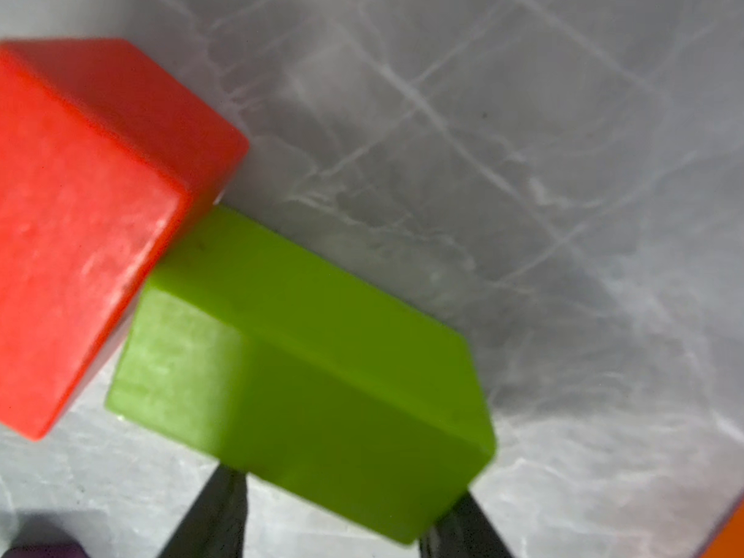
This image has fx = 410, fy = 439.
Give me the longest visible dimension of the green block at (284, 367). Answer in cm. Just the number. 6.1
